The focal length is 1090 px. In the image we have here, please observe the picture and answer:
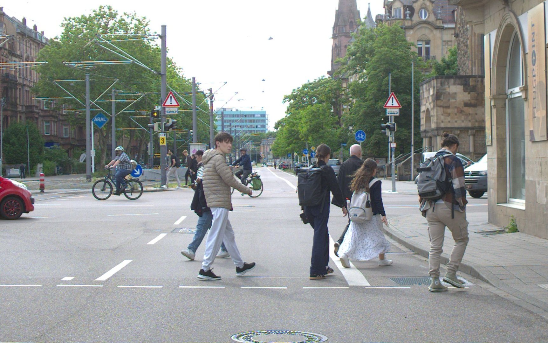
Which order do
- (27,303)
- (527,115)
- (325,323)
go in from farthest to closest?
1. (527,115)
2. (27,303)
3. (325,323)

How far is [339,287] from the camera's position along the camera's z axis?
12.7 metres

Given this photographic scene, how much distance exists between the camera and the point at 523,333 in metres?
9.13

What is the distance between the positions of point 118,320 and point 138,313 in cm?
42

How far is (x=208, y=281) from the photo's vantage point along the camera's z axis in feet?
43.5

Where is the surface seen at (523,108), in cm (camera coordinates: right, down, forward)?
(484, -122, 2119)

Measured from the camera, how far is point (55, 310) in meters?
10.5

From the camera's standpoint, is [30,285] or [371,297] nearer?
[371,297]

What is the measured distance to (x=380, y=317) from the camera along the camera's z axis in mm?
10156

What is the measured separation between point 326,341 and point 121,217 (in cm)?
1888

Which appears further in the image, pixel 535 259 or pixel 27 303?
pixel 535 259

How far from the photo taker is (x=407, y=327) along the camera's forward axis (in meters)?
9.52

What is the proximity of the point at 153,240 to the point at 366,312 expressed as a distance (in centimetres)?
995

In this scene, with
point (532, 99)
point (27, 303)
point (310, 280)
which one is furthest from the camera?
point (532, 99)

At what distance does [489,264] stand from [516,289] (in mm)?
2065

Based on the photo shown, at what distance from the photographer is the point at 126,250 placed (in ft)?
57.6

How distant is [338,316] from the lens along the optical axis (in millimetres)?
10255

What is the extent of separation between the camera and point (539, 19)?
1834 cm

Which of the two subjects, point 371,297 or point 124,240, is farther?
point 124,240

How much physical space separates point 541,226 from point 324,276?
658 centimetres

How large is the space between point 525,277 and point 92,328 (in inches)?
235

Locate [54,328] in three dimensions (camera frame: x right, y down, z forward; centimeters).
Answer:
(-188, 134, 931)

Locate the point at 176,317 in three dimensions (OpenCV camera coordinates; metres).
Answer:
(-0.91, 1.34, 10.13)
